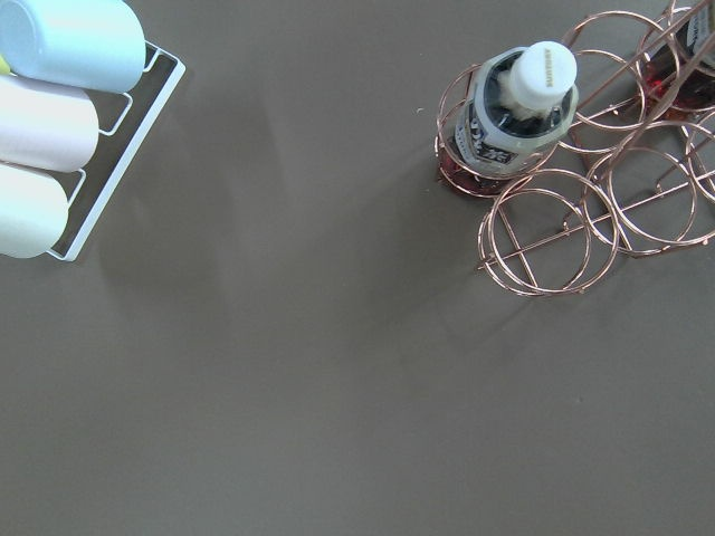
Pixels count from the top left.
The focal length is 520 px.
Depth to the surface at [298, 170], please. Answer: 488 mm.
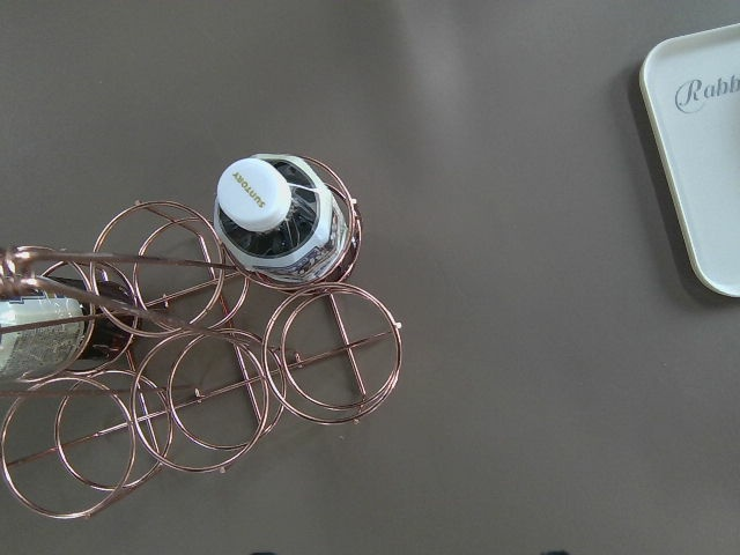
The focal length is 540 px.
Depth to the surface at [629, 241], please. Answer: 442 mm.
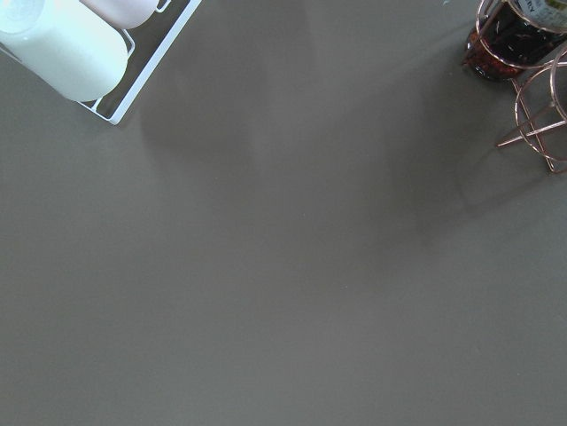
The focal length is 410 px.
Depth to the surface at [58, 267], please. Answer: 430 mm.
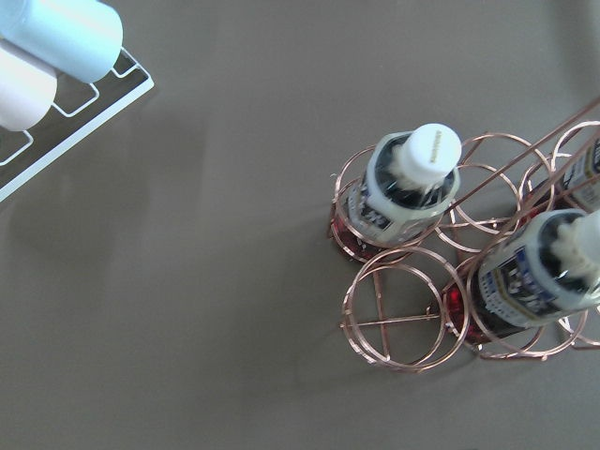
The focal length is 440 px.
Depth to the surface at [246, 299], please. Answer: 429 mm.
